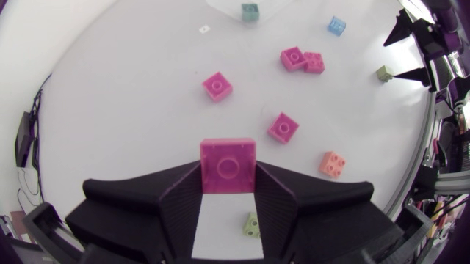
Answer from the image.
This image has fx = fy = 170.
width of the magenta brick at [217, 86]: 3 cm
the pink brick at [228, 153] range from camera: 9 cm
